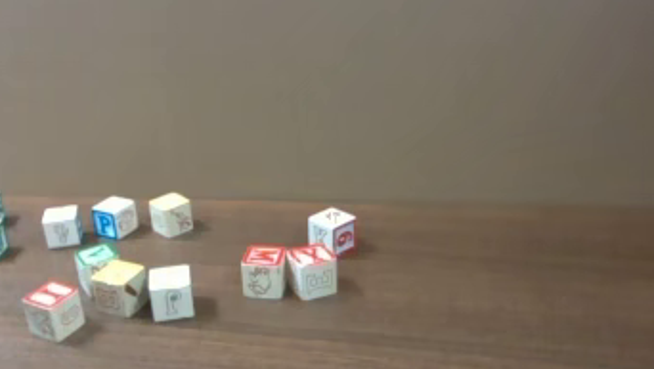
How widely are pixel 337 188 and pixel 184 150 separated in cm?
16.4

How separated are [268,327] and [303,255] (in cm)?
6.6

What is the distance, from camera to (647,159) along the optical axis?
0.602 m

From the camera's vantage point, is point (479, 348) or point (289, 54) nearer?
point (479, 348)

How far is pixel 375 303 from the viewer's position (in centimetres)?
46.4

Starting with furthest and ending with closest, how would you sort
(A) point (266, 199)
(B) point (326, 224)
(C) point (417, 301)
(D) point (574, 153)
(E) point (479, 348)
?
1. (A) point (266, 199)
2. (D) point (574, 153)
3. (B) point (326, 224)
4. (C) point (417, 301)
5. (E) point (479, 348)

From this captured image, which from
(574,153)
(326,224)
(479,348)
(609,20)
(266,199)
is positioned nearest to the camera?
(479,348)

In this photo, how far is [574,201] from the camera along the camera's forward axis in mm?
623

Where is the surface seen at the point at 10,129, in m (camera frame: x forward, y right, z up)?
(0.649, -0.348, 0.061)

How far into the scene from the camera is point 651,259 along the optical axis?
522 millimetres

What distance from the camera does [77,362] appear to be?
39.8cm

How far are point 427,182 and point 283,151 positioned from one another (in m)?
0.146

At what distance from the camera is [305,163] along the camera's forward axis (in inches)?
24.95

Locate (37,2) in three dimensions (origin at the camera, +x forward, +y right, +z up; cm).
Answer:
(59.1, -28.7, 18.0)

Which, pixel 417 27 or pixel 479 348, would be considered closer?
pixel 479 348

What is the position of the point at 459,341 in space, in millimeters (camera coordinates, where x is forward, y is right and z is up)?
(422, 87, -105)

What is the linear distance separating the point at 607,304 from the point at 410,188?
224 mm

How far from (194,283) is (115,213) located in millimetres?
124

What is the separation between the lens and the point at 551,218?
0.593m

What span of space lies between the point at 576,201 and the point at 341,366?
33.5 centimetres

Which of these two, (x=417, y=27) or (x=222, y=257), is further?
(x=417, y=27)

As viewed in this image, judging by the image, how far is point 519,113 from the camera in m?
0.595

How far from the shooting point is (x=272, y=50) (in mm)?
591
